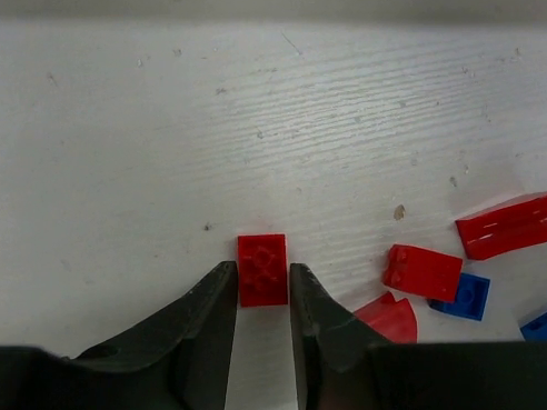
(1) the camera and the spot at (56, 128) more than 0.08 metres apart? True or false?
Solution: true
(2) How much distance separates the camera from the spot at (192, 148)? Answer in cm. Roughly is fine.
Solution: 15
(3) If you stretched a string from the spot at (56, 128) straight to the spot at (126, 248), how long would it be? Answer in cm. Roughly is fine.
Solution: 5
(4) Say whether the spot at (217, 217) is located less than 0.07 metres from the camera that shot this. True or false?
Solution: false
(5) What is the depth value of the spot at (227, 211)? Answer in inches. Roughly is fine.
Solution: 6
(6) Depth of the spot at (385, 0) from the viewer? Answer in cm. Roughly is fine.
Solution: 16
